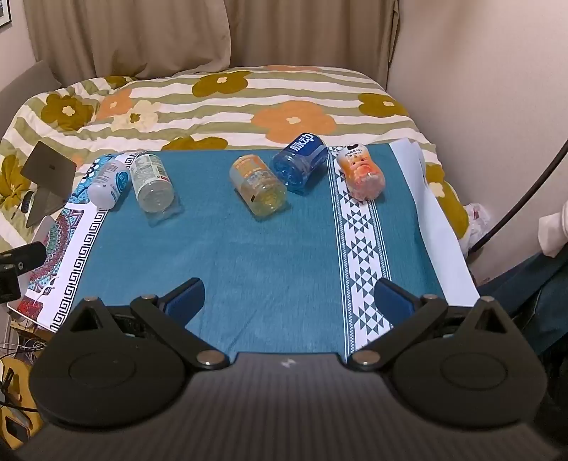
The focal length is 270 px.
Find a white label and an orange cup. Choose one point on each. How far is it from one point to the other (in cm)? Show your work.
White label: pixel (148, 170), depth: about 37.6 cm
Orange cup: pixel (362, 176), depth: about 38.3 cm
Offset across the image: about 33.4 cm
Depth offset = 38.3 - 37.6 = 0.7 cm
Straight-line distance = sqrt(offset across the image^2 + depth offset^2) = sqrt(33.4^2 + 0.7^2) = 33.4 cm
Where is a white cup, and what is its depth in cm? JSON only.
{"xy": [107, 183], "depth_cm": 37.5}
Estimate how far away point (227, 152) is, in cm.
50.2
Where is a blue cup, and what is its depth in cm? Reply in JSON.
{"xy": [300, 163], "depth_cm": 39.1}
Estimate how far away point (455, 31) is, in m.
0.66
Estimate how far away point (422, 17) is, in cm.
82.7
